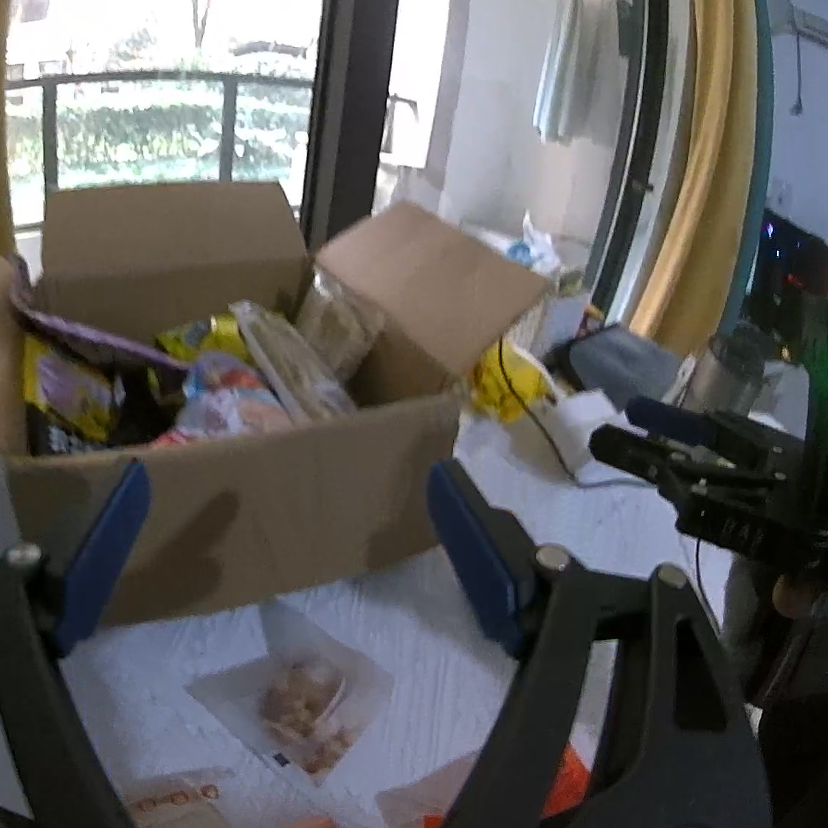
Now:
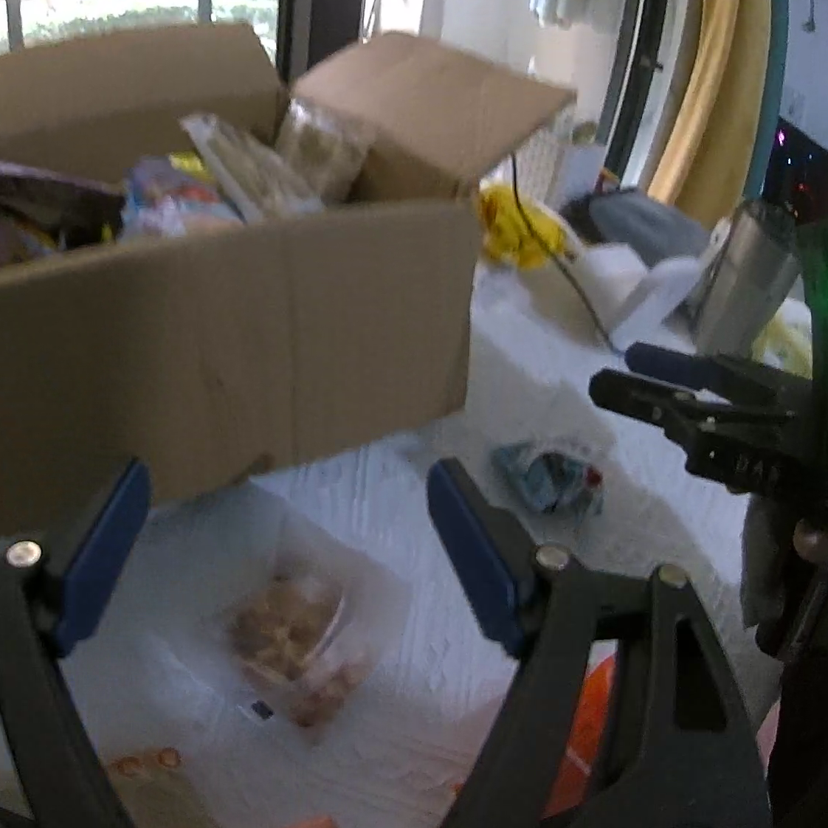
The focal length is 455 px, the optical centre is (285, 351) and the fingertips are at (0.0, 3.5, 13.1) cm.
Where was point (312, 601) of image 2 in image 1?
[320, 683]
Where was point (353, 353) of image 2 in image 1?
[359, 513]
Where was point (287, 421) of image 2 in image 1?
[308, 559]
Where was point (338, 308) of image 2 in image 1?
[350, 482]
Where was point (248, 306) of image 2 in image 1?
[287, 483]
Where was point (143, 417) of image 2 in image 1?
[207, 556]
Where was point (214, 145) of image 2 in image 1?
[254, 329]
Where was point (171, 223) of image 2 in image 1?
[228, 411]
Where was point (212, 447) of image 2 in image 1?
[253, 576]
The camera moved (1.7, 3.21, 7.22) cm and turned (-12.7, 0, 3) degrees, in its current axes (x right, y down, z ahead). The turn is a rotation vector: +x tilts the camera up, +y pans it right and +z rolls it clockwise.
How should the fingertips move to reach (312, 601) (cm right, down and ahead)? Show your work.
In image 1: (320, 683)
Lens distortion: too large to triangulate
Estimated depth: about 18.1 cm
Right of the camera: about 1.2 cm
Down from the camera: about 11.2 cm
From the fingertips = (right, down, depth) - fingertips = (1.2, 11.2, 18.1) - (0.0, 3.5, 13.1) = (1.2, 7.7, 5.0) cm
If I closed now, would that point be between the fingertips? no
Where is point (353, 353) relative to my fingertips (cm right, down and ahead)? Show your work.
In image 1: (359, 513)
Lens distortion: too large to triangulate
Estimated depth: about 19.2 cm
Right of the camera = (x - centre x) * depth / focal length = (353 - 285) * 19.2 / 455 = 2.9 cm
Down from the camera = (y - centre y) * depth / focal length = (353 - 351) * 19.2 / 455 = 0.1 cm
From the fingertips = (right, down, depth) - fingertips = (2.9, 0.1, 19.2) - (0.0, 3.5, 13.1) = (2.9, -3.4, 6.1) cm
If I closed now, would that point be between the fingertips? no
